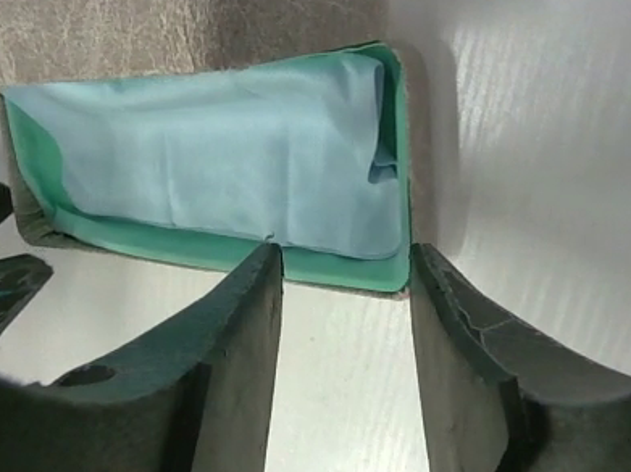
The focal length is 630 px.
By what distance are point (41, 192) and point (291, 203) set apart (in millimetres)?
107

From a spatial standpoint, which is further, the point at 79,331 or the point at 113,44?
the point at 79,331

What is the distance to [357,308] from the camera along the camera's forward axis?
19.3 cm

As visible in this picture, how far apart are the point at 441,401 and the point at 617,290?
0.07 metres

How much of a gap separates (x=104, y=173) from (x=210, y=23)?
154mm

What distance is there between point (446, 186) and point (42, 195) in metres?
0.16

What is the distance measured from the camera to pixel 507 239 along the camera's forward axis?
0.16m

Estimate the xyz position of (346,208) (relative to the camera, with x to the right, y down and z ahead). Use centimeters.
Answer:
(0.9, -0.8, 18.0)

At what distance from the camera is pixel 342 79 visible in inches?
5.91

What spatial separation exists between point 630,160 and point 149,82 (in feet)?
0.42

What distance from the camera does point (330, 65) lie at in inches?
5.88

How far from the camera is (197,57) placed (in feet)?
0.30

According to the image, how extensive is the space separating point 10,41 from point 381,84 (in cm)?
8.0

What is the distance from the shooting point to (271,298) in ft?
0.42

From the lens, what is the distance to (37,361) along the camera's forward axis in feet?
0.97

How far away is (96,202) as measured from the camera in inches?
9.32

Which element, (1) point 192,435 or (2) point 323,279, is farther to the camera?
(2) point 323,279

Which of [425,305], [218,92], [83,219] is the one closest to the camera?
[425,305]

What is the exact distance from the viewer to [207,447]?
76mm

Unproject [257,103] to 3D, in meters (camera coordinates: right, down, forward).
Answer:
(-0.016, -0.038, 0.177)

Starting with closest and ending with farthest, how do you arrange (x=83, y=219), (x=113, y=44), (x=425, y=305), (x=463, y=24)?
(x=113, y=44) < (x=425, y=305) < (x=463, y=24) < (x=83, y=219)

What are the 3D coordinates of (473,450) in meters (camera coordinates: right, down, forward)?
(0.019, 0.025, 0.075)

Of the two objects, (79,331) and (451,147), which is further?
(79,331)
